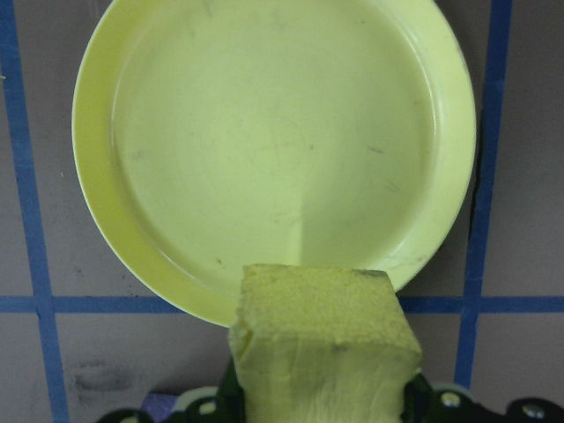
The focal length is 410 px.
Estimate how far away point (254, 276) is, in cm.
15.4
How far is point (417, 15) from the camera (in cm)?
18.3
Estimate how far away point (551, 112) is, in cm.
20.2
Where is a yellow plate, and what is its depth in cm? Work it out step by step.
Position in the image: (249, 131)
Endpoints: (76, 162), (471, 162)
Size in the image = 471 - 76 = 395 px
True size ≈ 18.5 cm
Distance from the camera = focal length * true size / size in the image = 410 * 18.5 / 395 = 19.2 cm
